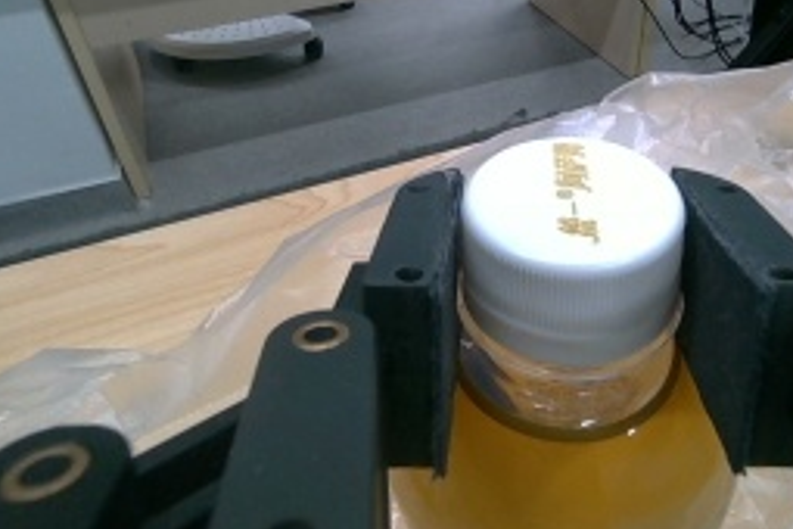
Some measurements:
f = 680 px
Input: Depth estimate for the white cap at column 573, row 216, please.
(1) 8.1 cm
(2) 1.8 cm
(3) 3.8 cm
(4) 17.1 cm
Output: 1
Input: Along the viewing direction, how far away is the bottle at column 589, row 474?
(1) 12.3 cm
(2) 19.1 cm
(3) 7.9 cm
(4) 5.1 cm
Output: 3
Input: Exceeds 6 cm in width: the white cap at column 573, row 216?
(1) Yes
(2) No
Output: 2
